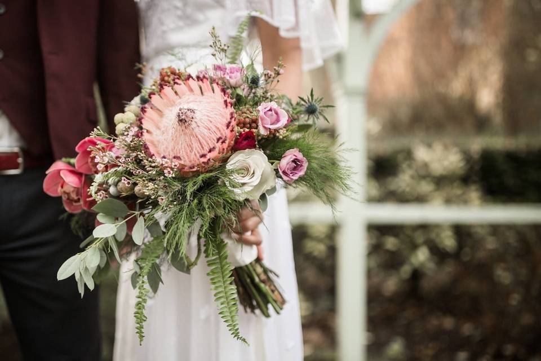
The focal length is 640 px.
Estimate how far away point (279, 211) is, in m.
1.17
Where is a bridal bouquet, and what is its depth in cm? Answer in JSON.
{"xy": [194, 180], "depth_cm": 87.0}
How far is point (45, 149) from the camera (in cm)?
114.1
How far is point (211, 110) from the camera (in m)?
0.88
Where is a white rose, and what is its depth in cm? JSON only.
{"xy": [251, 174], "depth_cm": 87.3}
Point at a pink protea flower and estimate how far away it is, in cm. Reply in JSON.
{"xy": [189, 124], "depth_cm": 86.4}
